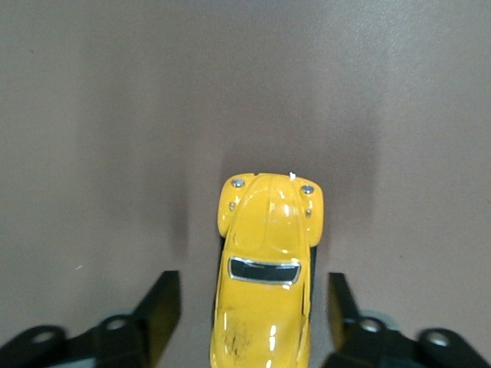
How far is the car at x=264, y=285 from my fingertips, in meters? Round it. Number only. 0.02
